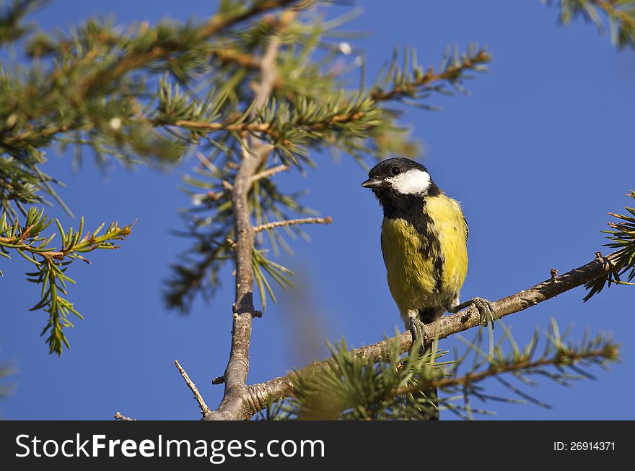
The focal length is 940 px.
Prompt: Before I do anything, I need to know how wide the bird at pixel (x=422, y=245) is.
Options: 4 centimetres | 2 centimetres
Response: 4 centimetres

